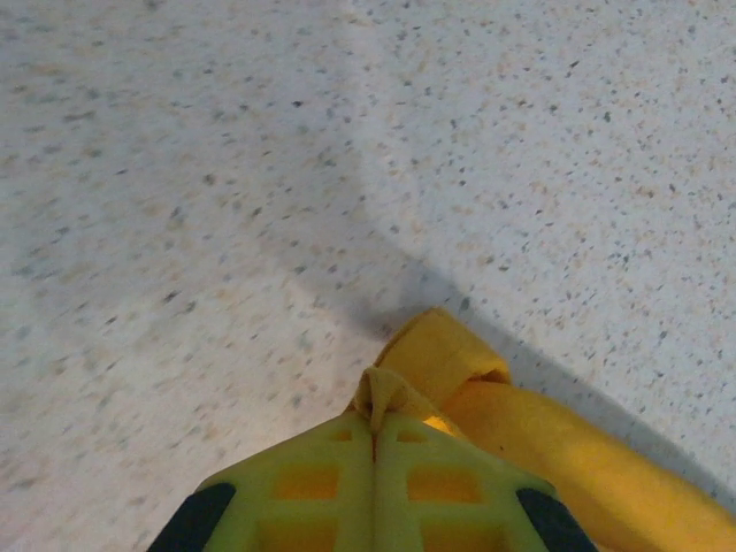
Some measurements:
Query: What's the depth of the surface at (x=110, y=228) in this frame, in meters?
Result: 0.135 m
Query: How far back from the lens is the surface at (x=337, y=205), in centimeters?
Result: 15.5 cm
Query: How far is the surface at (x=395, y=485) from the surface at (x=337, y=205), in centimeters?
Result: 10.7 cm
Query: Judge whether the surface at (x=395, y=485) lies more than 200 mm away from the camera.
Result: nope
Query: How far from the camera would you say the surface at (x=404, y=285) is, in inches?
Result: 6.3 in
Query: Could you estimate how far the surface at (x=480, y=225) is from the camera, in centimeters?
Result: 16.9 cm
